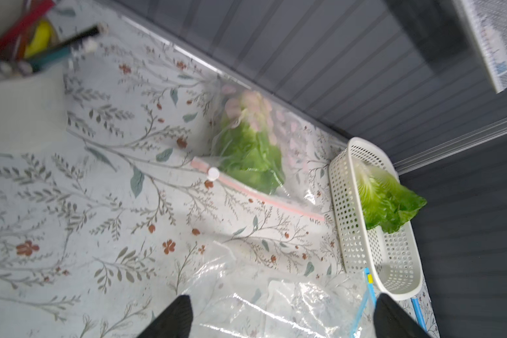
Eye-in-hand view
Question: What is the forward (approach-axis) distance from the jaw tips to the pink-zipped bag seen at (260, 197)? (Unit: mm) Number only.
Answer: 237

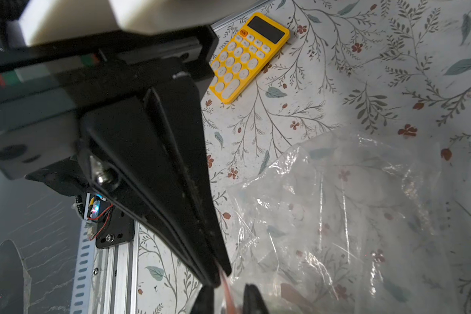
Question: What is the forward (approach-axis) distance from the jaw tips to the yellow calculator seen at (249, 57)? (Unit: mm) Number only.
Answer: 357

